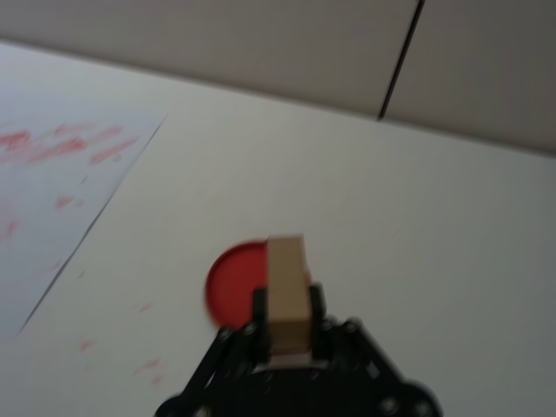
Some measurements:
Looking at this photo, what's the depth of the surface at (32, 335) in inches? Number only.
8.0
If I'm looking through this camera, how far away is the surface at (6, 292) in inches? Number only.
8.6
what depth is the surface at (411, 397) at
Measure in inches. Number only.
3.8
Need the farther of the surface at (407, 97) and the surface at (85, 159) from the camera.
surface at (407, 97)
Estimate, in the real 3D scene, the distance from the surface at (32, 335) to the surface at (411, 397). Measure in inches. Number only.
8.5
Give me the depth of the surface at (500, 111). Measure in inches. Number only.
13.0
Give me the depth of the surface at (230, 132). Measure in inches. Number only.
12.3
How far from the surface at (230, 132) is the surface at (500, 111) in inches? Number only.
10.4
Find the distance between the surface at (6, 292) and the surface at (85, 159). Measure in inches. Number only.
4.6
